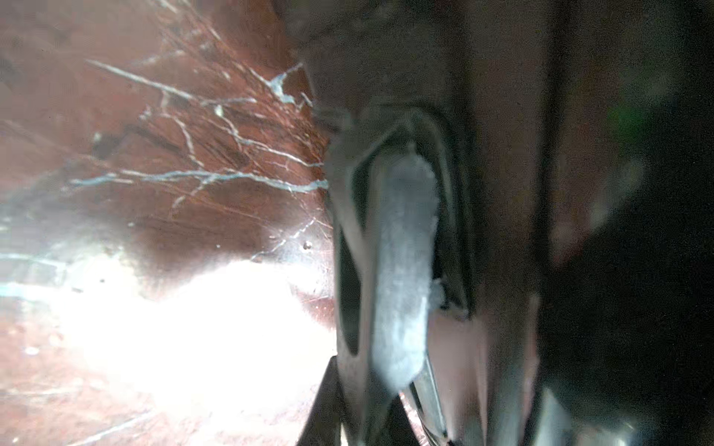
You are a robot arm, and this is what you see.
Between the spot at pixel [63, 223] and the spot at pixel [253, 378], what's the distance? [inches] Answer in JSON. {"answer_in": 4.0}
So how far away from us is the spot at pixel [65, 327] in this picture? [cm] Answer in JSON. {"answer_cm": 8.4}
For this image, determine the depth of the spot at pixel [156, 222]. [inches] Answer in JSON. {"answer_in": 3.5}
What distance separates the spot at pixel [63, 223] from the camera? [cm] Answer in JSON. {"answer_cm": 7.6}
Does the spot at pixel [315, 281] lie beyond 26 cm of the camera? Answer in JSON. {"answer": false}
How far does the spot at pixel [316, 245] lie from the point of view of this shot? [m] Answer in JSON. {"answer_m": 0.127}
